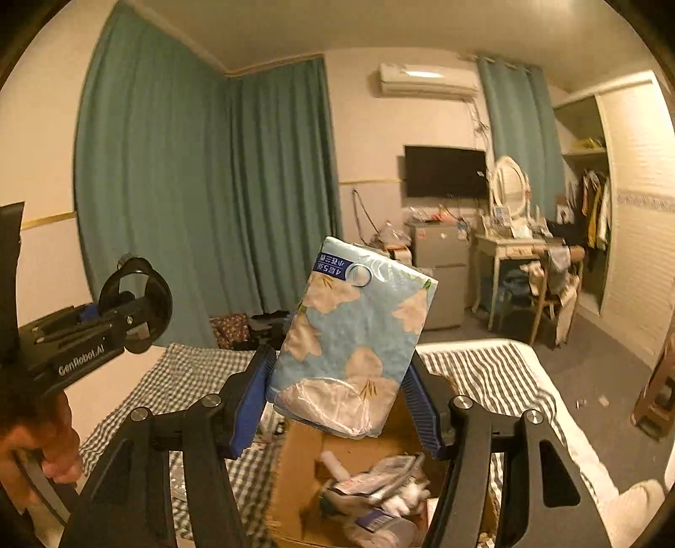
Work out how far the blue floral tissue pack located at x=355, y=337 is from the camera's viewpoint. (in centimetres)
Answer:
about 9 cm
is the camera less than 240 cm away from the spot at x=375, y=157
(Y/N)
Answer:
Y
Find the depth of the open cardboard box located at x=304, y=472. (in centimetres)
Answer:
about 30 cm
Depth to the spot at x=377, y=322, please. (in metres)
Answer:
about 0.10 m
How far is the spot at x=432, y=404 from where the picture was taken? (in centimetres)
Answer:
about 7 cm
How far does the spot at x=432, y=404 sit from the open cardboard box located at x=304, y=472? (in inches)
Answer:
about 13 in
